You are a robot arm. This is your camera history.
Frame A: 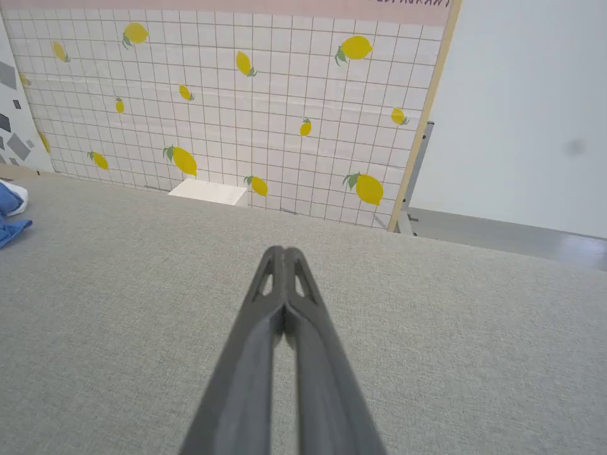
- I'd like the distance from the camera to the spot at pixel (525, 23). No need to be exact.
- 32 inches.
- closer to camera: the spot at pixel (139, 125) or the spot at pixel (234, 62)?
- The spot at pixel (234, 62).
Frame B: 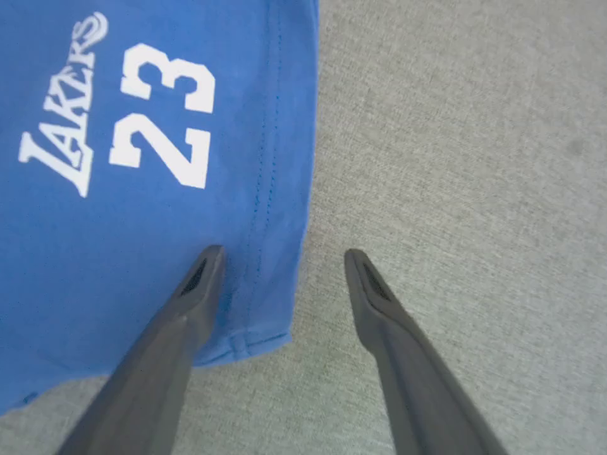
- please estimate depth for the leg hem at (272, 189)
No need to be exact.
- 4 inches.
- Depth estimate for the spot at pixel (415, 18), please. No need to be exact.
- 5 inches.
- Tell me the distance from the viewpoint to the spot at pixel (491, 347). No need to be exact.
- 5 inches.
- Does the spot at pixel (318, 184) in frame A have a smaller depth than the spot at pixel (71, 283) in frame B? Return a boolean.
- False
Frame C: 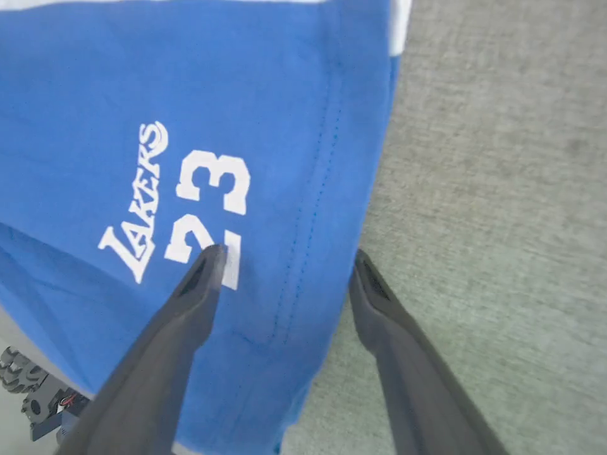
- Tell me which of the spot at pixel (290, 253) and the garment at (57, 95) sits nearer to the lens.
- The spot at pixel (290, 253).
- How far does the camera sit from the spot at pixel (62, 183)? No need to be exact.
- 5 inches.
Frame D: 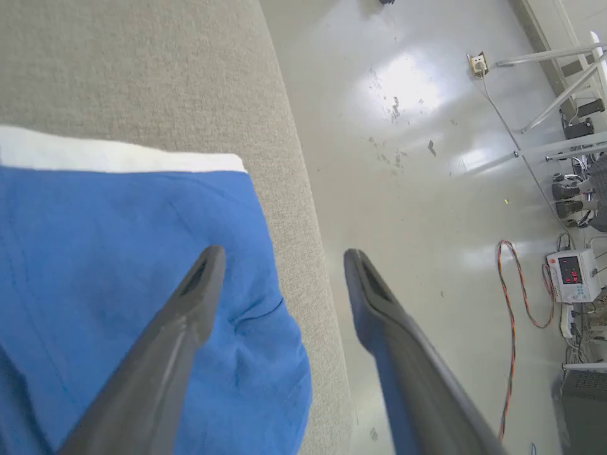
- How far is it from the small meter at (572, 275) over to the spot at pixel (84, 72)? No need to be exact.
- 105 inches.
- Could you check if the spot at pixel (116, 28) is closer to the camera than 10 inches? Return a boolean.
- True
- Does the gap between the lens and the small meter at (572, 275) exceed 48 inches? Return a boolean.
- True
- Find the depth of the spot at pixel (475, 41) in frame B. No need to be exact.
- 5 inches.
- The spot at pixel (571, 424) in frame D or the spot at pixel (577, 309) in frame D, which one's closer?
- The spot at pixel (571, 424) in frame D.
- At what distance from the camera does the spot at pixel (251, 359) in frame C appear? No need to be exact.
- 4 inches.
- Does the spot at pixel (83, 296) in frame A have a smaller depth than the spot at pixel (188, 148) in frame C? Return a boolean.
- False
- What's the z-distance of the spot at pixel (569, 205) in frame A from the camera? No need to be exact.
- 40 inches.
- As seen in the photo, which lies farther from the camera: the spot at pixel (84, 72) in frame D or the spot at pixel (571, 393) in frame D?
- The spot at pixel (571, 393) in frame D.
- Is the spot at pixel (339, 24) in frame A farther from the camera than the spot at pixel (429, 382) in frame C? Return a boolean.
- True
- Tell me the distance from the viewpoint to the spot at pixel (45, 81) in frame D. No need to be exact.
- 5 inches.
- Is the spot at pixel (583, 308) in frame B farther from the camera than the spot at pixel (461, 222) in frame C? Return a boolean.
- True
